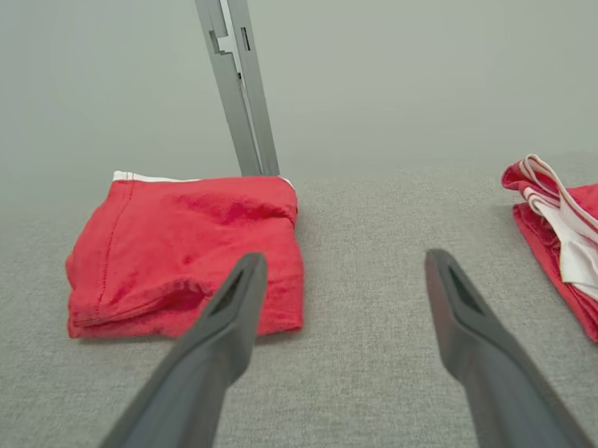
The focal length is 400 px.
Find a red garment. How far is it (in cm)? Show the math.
Position in the image: (172, 230)
Edge pixels: (70, 255), (299, 252)
Apparent size = √((299 - 70)² + (255 - 252)²) = 229 px
Real size ≈ 15.4 cm
Depth = focal length · real size / apparent size = 400 · 15.4 / 229 = 26.9 cm
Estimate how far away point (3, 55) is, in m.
0.678
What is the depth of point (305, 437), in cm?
19.6
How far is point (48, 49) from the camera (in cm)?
67.0
